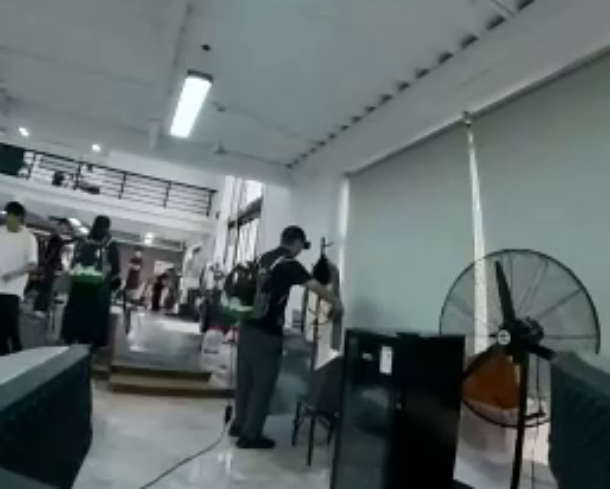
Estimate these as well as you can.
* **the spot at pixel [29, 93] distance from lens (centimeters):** 302
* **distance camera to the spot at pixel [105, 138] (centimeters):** 374
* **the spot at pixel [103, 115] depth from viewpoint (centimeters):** 348
